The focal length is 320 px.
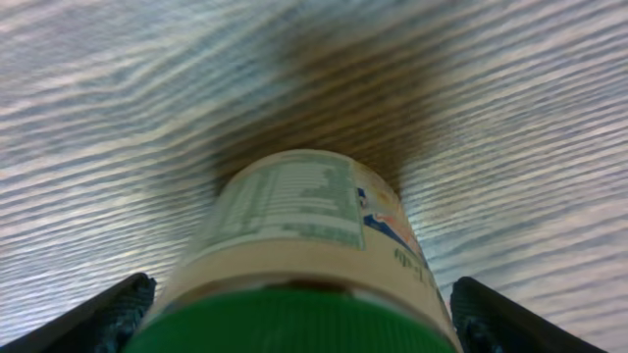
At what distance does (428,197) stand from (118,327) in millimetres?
97

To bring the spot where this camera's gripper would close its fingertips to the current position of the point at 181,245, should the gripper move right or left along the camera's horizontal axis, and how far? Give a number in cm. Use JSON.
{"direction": "left", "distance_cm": 5.0}

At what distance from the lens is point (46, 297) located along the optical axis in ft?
0.448

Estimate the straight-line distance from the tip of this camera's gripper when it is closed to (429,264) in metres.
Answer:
0.054

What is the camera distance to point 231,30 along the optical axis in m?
0.089

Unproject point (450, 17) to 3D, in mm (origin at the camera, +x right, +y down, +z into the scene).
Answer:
(38, -43, 86)

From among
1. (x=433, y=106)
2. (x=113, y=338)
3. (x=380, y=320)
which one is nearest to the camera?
(x=380, y=320)

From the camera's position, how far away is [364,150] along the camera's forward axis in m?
0.103

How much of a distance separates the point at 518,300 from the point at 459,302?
2.45 inches

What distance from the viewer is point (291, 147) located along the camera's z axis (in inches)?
4.09

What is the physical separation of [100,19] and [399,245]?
101 millimetres

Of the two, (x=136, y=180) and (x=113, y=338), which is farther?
(x=136, y=180)

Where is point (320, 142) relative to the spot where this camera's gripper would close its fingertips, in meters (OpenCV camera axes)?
(0.003, -0.045, 0.008)

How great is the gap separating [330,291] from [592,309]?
142 millimetres

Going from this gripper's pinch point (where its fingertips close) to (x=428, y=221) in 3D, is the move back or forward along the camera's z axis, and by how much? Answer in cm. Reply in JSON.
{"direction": "forward", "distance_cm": 1.9}

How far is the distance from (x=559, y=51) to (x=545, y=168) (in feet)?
0.120

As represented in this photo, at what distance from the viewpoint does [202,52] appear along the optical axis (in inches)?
3.62

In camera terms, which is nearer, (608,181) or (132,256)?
(608,181)

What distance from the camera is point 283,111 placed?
0.099 m

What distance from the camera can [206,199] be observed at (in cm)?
11.3

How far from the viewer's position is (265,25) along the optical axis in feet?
0.290

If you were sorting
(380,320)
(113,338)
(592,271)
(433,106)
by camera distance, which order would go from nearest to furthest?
(380,320) < (113,338) < (433,106) < (592,271)

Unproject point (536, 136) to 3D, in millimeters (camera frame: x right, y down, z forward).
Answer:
(71, -12, 99)

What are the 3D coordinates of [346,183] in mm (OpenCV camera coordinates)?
(9, 2, 83)

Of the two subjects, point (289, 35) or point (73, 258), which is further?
point (73, 258)

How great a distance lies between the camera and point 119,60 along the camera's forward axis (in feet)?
0.308

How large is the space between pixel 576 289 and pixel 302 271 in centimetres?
13.2
